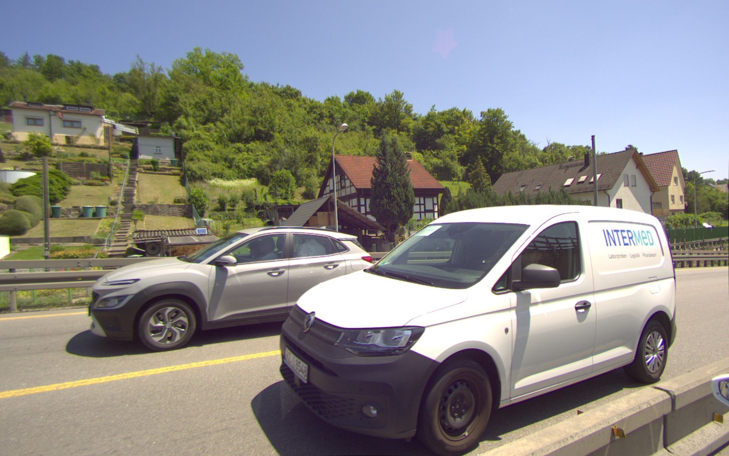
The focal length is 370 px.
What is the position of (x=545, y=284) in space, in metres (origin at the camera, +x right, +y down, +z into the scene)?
(1.51, 0.44, 3.18)

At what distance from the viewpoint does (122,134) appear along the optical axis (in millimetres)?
57316

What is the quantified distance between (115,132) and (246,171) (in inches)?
1027

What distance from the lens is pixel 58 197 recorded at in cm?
3185

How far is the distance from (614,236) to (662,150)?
69.9m

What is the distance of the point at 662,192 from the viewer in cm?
5510

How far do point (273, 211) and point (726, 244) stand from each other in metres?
35.0

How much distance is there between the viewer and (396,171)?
29.2 meters

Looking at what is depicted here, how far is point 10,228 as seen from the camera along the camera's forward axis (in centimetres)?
2320

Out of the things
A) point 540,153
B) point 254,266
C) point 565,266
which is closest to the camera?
point 565,266

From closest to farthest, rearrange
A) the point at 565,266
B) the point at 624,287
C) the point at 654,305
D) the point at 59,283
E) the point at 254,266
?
1. the point at 565,266
2. the point at 624,287
3. the point at 654,305
4. the point at 254,266
5. the point at 59,283

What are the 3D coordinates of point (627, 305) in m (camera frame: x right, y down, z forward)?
(2.53, 0.70, 3.64)

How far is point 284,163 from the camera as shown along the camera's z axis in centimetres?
4984

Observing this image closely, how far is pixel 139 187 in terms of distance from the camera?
38735mm

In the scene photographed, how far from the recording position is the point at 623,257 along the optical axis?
3884 mm

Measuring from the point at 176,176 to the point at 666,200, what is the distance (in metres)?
68.1

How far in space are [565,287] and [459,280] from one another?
90 cm

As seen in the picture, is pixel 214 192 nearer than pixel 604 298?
No

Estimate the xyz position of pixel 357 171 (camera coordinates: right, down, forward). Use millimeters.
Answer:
(-978, -5569, 36868)

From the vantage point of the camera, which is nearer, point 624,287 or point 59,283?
point 624,287

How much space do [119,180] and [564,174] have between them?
5192 centimetres

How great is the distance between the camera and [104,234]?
24.0 meters

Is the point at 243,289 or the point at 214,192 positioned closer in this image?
the point at 243,289
